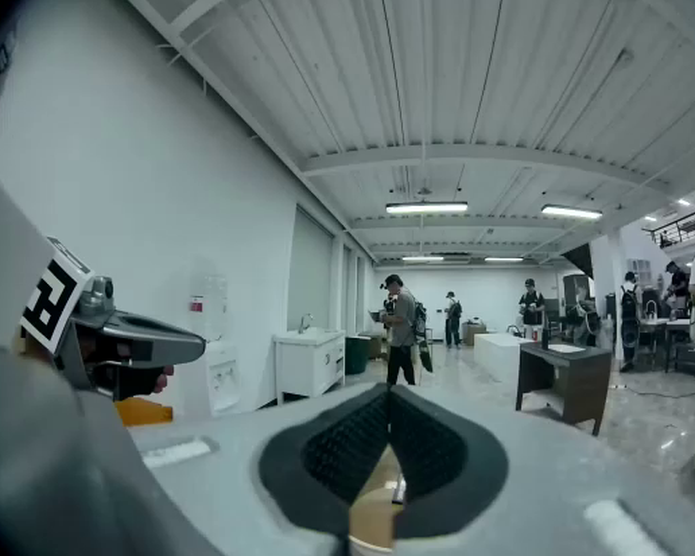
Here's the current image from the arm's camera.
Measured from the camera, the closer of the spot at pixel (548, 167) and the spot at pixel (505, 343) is the spot at pixel (548, 167).
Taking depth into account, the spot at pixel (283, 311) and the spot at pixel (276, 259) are 0.61 metres apart.
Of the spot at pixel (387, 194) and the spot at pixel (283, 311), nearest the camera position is the spot at pixel (283, 311).
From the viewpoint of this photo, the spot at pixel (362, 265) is 5.15 metres away.
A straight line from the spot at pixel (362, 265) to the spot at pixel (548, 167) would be 4.25 metres long.
